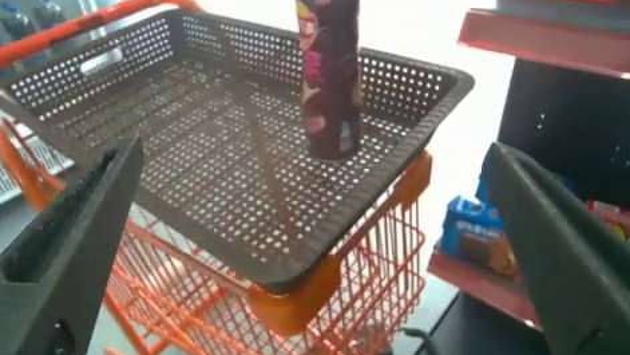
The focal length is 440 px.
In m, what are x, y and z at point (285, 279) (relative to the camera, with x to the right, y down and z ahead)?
(-0.023, 0.074, 0.323)

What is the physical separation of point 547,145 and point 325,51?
0.489m

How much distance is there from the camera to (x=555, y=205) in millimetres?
109

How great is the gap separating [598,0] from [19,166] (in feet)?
2.247

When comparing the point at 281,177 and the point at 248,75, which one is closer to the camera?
the point at 281,177

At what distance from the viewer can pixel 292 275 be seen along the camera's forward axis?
325 millimetres

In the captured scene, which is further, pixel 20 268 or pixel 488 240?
pixel 488 240

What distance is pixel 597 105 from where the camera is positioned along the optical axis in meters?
0.675

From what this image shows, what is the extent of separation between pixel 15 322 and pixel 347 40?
39.4 cm

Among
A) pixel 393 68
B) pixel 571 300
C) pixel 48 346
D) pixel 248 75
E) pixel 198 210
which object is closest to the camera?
pixel 48 346

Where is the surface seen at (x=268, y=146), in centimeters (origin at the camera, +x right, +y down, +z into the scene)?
(-5.9, -3.7, 53.8)

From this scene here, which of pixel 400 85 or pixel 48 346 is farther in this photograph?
pixel 400 85

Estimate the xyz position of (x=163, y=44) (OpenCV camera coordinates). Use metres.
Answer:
(-0.252, -0.219, 0.717)

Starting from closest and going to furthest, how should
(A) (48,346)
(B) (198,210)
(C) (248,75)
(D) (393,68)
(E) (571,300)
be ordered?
(A) (48,346) < (E) (571,300) < (B) (198,210) < (D) (393,68) < (C) (248,75)

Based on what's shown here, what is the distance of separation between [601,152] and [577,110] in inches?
2.87

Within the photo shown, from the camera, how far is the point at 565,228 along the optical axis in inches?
3.95

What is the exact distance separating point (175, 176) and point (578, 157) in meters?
0.610

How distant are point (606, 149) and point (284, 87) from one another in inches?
19.14

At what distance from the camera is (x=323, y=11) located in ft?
1.312

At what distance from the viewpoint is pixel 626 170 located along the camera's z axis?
695 millimetres

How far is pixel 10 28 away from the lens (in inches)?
51.51

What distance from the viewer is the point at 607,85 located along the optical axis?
0.656m

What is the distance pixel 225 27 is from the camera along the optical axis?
673 millimetres
